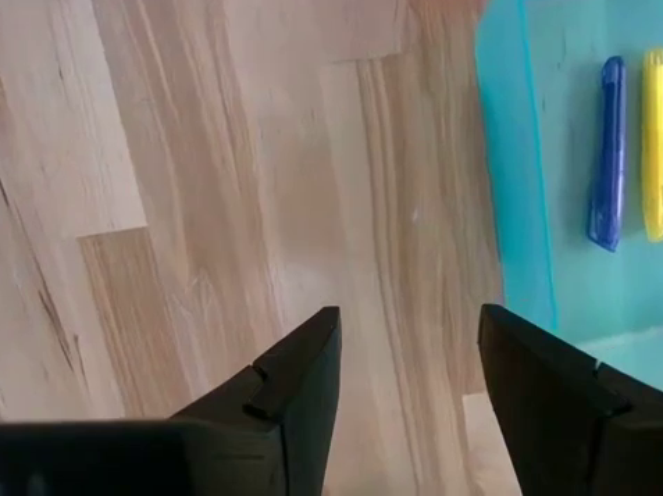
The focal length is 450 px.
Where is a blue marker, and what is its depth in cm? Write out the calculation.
Location: (606, 199)
Edge pixels: (602, 247), (620, 57)
Apparent size = √((620 - 602)² + (247 - 57)²) = 191 px
True size ≈ 8.5 cm
Depth = focal length · true size / apparent size = 450 · 8.5 / 191 = 20.0 cm
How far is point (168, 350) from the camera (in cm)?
21.2
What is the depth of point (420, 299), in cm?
21.9
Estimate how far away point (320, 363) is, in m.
0.08
